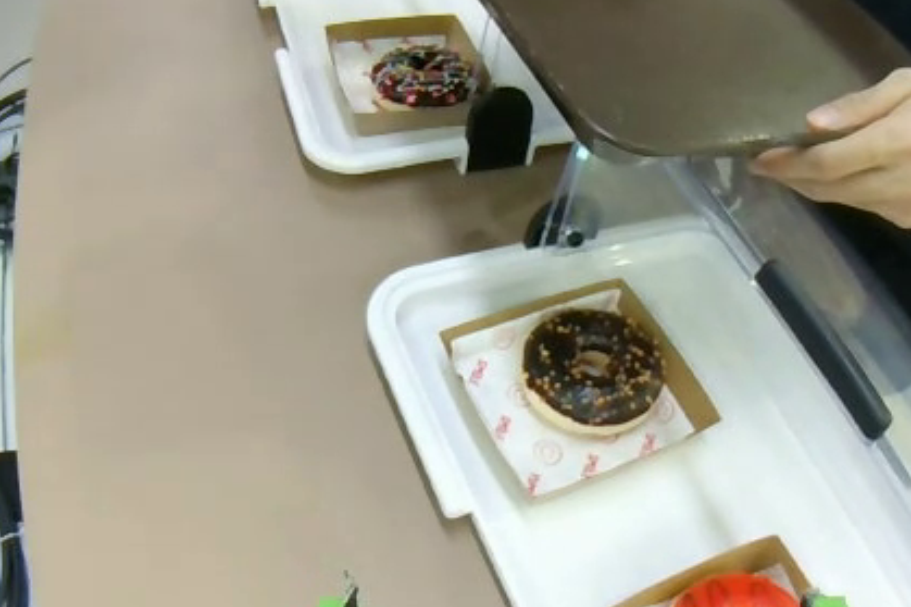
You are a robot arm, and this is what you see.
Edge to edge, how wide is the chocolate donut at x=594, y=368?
About 9.0 cm, judging by the image.
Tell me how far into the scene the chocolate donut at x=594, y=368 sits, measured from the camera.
Approximately 50.5 cm.
